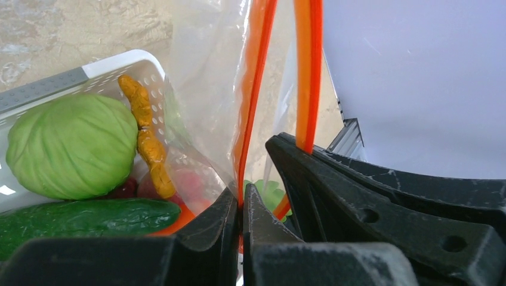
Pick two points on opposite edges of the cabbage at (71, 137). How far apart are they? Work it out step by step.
Physical span: about 8.6 cm
Edges: (71, 95), (71, 199)
Span in the image = 199 - 95 = 104 px
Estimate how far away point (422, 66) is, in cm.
58.6
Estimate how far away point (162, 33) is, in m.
0.342
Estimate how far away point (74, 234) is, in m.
0.195
